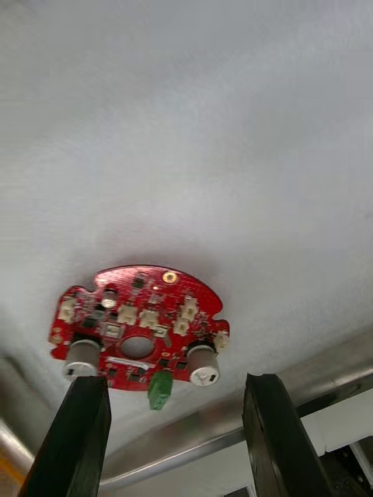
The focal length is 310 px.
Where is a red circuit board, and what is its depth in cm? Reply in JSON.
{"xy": [166, 296], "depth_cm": 15.2}
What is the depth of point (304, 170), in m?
0.153
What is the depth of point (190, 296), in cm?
15.3
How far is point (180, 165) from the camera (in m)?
0.144
